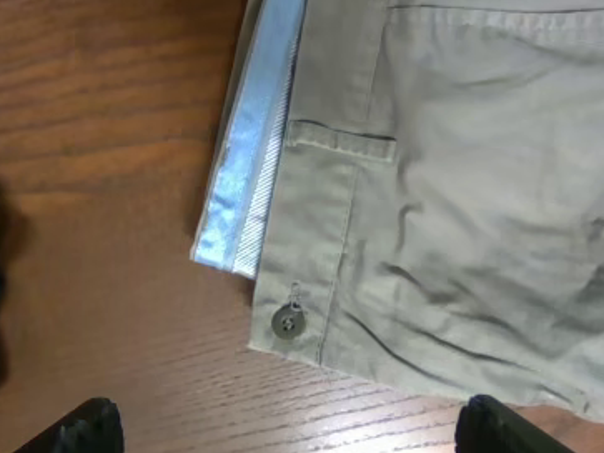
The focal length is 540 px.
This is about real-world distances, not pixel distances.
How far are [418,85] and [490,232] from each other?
81mm

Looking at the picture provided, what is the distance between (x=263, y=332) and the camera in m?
0.271

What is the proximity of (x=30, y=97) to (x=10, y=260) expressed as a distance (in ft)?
0.267

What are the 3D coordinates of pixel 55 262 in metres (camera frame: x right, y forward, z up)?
(-0.123, 0.266, -0.018)

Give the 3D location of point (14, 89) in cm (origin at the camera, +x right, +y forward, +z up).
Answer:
(-14.2, 26.2, 6.7)

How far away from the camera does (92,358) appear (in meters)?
0.269

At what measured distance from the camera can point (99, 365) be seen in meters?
0.269

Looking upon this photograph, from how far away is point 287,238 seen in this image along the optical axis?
0.269 m

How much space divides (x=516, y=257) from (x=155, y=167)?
186mm

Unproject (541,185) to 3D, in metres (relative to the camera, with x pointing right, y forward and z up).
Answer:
(0.120, 0.273, 0.020)

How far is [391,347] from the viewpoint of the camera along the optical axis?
273mm

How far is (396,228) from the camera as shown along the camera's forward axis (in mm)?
271

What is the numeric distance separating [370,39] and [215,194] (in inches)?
4.22

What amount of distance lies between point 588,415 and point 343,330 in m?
0.135

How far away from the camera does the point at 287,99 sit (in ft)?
0.871

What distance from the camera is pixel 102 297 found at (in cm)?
26.8

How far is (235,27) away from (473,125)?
0.417ft

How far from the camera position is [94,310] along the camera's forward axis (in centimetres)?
26.8
